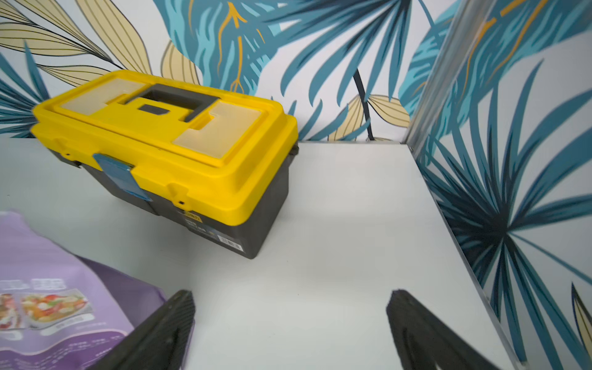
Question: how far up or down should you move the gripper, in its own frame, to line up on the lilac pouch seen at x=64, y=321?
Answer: Down by 7.2 centimeters

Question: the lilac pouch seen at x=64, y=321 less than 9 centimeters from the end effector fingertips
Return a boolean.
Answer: False

